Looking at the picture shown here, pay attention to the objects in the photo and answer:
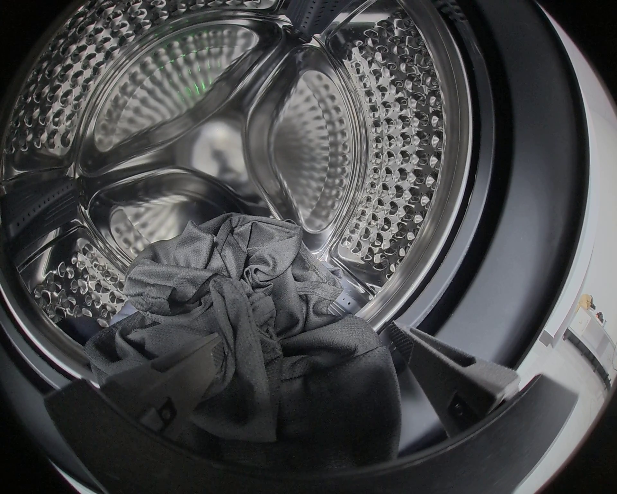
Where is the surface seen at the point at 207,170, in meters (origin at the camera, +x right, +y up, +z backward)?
(-0.133, 0.100, -0.189)

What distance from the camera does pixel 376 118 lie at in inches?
8.35

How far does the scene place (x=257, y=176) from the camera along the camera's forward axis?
0.700 ft

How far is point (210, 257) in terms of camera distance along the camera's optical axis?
13.4 cm

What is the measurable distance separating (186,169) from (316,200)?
217 mm

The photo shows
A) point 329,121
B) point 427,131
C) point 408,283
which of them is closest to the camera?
point 408,283

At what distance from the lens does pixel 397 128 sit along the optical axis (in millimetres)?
189

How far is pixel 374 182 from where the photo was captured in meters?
0.26

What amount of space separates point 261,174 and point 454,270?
232mm

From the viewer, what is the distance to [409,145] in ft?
0.60

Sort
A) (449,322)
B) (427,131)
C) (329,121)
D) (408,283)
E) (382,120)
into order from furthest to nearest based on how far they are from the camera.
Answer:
1. (329,121)
2. (382,120)
3. (427,131)
4. (408,283)
5. (449,322)

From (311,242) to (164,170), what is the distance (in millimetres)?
263

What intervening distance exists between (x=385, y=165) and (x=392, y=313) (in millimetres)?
227

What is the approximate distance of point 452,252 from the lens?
0.08 meters

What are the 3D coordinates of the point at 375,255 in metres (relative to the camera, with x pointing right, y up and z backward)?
(0.101, -0.014, -0.240)

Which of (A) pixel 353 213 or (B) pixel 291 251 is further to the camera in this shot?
(A) pixel 353 213

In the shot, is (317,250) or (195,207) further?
(317,250)

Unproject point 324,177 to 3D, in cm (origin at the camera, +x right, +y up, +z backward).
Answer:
(3.0, 13.0, -30.1)

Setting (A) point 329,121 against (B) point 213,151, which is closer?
(B) point 213,151

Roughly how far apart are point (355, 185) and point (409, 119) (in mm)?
149

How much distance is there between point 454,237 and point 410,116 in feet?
0.63

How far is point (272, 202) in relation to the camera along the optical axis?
0.24 metres

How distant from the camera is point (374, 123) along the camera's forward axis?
0.724 feet
